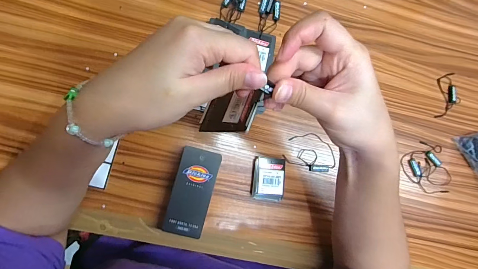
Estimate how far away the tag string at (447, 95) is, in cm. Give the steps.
Opposite edges: (448, 73), (445, 115)
Actual size ≈ 6.7 cm
Size in the image = sqrt((448 - 445)^2 + (115 - 73)^2) = 42 px
Focal length ≈ 290 px
Distance = focal length * actual size / size in the image = 290 * 6.7 / 42 = 46.3 cm
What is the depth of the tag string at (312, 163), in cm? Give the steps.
Opposite edges: (282, 155), (334, 155)
Actual size ≈ 7.6 cm
Size in the image = 334 - 282 = 52 px
Distance = focal length * actual size / size in the image = 290 * 7.6 / 52 = 42.4 cm
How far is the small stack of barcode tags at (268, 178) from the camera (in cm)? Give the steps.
Opposite edges: (268, 157), (268, 200)
Actual size ≈ 6.0 cm
Size in the image = 200 - 157 = 43 px
Distance = focal length * actual size / size in the image = 290 * 6.0 / 43 = 40.5 cm
